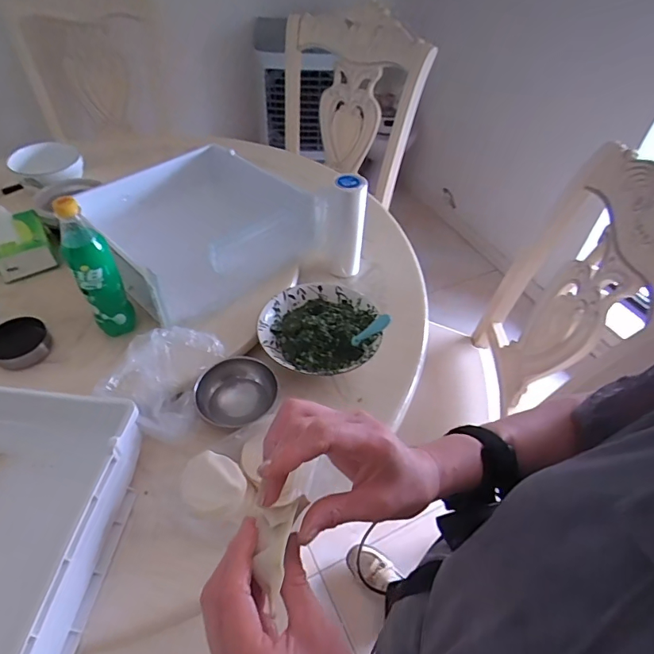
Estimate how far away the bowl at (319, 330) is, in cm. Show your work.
Edges: (257, 334), (383, 334)
True size ~ 21.5 cm
Size in pixels = 383 - 257 = 126 px
Focal length ~ 450 px
Depth = focal length * true size / size in pixels = 450 * 21.5 / 126 = 76.8 cm
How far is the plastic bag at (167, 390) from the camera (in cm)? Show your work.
Edges: (214, 335), (143, 430)
True size ~ 17.7 cm
Size in pixels = sqrt((214 - 143)**2 + (430 - 335)**2) = 119 px
Depth = focal length * true size / size in pixels = 450 * 17.7 / 119 = 66.9 cm
